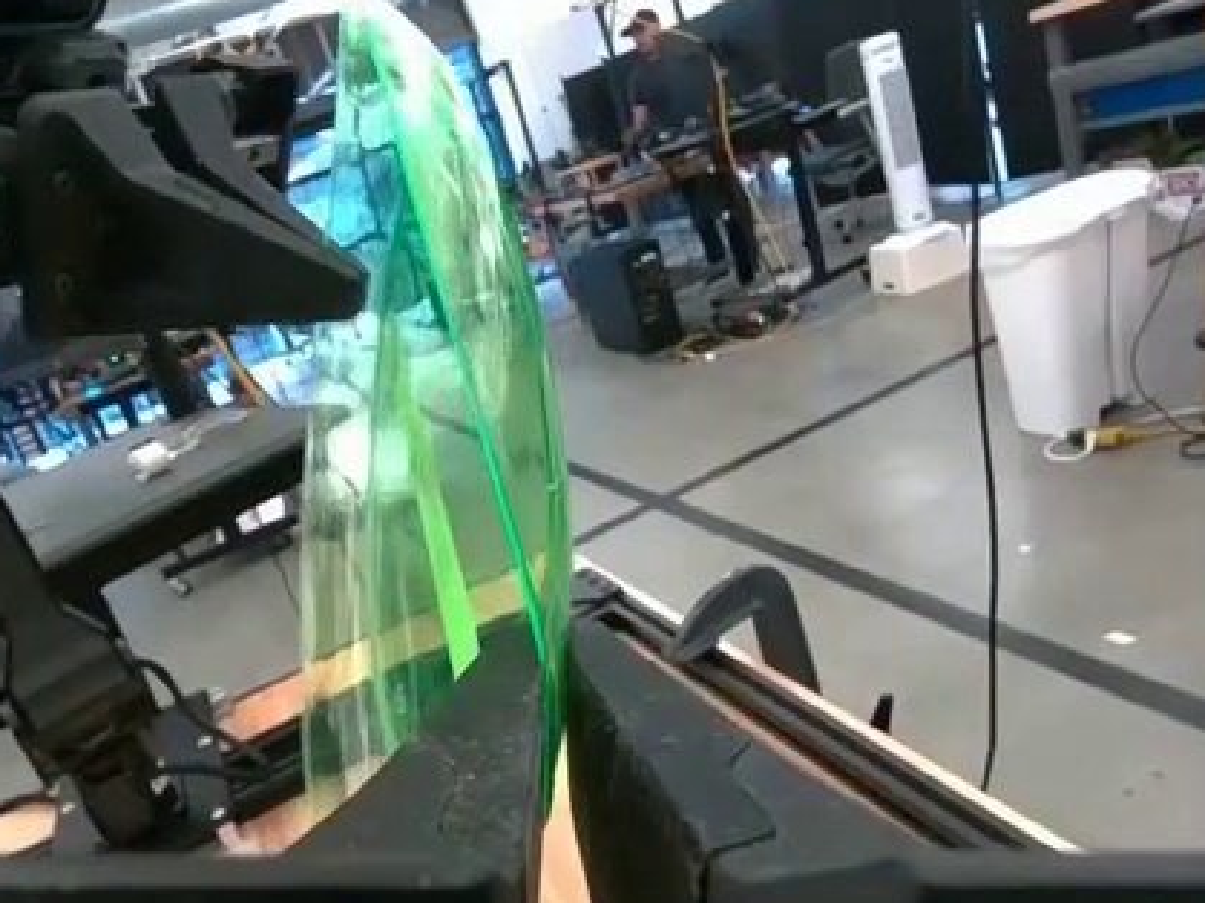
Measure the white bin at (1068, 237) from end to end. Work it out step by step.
Physical size ≈ 68.5 cm
Opposite edges: (1068, 185), (1068, 432)
Size in the image = 432 − 185 = 247 px
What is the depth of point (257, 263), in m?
0.220
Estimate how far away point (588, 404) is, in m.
4.389
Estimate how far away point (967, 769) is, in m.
1.613
